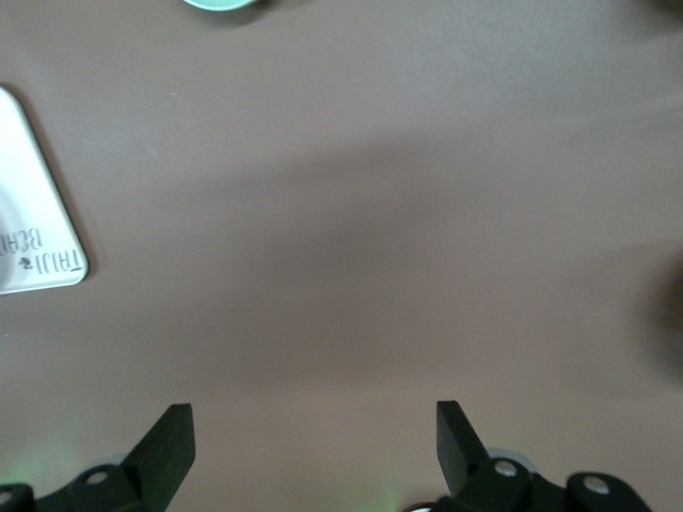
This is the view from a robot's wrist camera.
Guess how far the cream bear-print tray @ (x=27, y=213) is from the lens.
55.7cm
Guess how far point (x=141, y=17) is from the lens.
44.0cm
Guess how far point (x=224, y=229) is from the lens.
51.5cm
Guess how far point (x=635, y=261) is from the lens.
44.0cm
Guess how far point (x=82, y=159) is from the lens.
51.5cm
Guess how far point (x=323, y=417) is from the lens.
59.7cm
